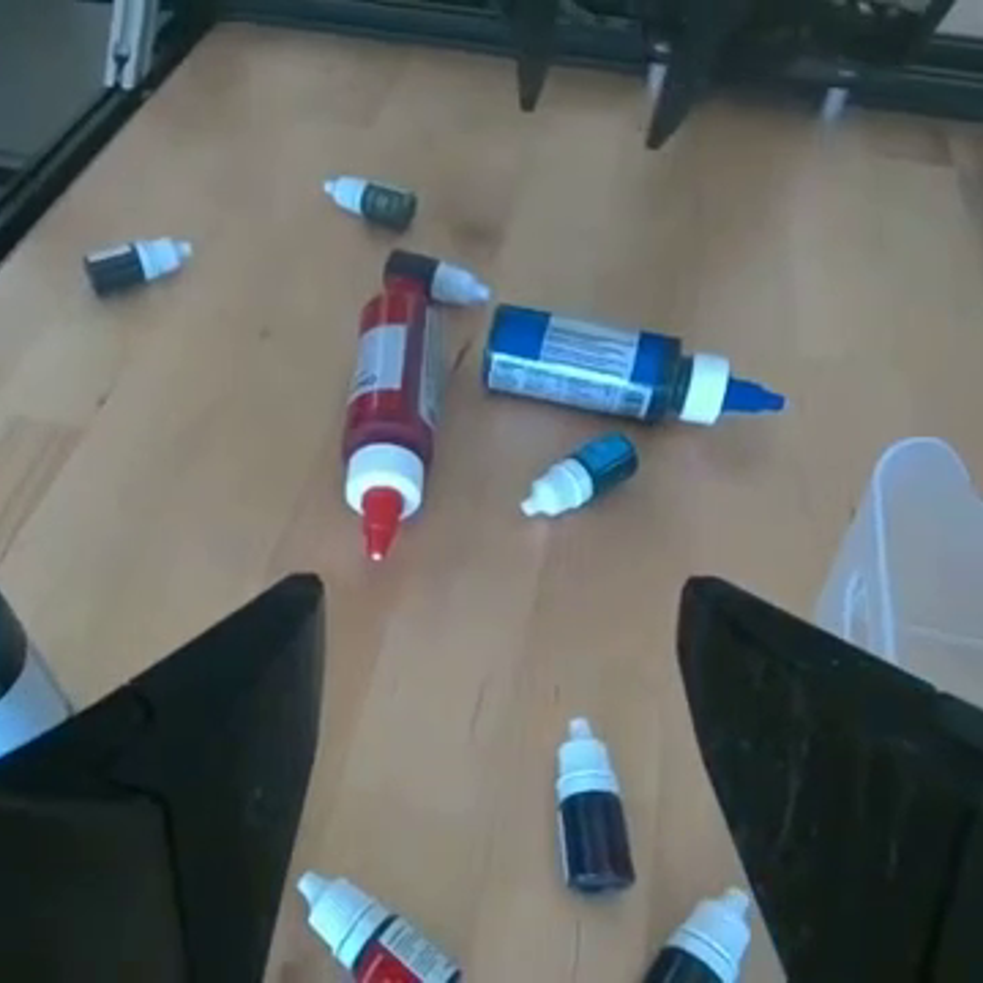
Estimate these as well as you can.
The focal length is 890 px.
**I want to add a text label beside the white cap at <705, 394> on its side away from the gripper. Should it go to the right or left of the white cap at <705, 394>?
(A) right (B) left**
(A)

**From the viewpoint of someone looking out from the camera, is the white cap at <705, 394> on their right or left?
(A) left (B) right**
(B)

